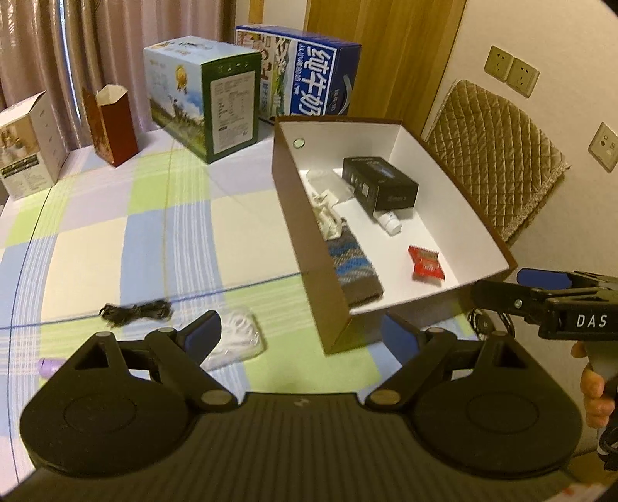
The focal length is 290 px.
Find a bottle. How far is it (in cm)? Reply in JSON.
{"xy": [390, 223], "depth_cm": 43.6}
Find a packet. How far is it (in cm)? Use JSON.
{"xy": [426, 263], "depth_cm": 37.9}
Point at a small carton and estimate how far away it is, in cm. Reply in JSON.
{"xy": [381, 185], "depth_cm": 40.6}
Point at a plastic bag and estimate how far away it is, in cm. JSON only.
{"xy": [238, 340], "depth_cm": 29.7}
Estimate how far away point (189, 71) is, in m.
0.384
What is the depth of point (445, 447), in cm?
4.0
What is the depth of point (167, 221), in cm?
41.5
